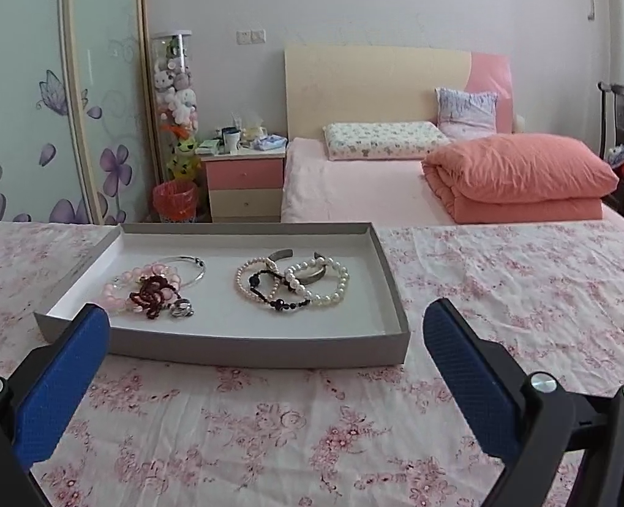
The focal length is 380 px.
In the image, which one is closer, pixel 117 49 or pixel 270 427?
pixel 270 427

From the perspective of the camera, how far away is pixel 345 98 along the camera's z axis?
2104 mm

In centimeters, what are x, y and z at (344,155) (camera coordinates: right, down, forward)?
(16.6, -48.3, 183.3)

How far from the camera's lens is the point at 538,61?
2.047 m

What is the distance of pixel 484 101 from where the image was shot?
2033 mm

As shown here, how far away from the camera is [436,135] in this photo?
1.894 metres

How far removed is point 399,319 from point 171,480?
214 millimetres

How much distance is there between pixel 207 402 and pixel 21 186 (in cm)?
130.4

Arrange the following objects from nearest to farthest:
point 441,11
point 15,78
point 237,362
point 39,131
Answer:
point 237,362 < point 15,78 < point 39,131 < point 441,11

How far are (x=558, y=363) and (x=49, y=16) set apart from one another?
71.57 inches

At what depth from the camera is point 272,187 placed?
6.768 feet

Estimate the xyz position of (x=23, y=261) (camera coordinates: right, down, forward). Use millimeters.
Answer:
(-396, 27, 415)

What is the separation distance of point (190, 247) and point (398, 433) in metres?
0.335

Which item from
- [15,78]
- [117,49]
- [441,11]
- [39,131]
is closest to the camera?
[15,78]

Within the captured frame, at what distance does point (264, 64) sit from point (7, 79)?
4.996 ft

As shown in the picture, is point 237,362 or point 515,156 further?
point 515,156

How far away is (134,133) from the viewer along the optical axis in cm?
195.5

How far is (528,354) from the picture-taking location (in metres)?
0.288

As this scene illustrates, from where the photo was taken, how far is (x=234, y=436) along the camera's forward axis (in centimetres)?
23.4

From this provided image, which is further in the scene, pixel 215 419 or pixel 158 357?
pixel 158 357

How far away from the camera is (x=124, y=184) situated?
1.878 meters

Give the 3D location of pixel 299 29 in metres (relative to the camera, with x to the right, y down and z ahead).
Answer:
(-0.046, -1.324, 1.973)

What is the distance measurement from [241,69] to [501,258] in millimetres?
2096
